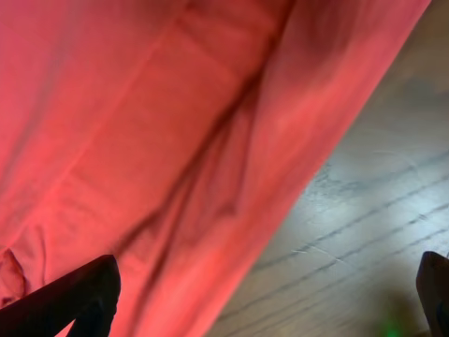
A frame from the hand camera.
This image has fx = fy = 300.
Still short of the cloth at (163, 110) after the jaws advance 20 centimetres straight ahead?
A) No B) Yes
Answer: A
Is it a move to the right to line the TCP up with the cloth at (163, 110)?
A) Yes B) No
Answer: B
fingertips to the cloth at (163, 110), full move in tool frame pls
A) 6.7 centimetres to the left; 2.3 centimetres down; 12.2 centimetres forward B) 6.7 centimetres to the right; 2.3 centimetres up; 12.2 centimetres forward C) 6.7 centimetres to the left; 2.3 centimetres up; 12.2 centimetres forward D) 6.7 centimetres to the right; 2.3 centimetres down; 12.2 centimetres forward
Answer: C
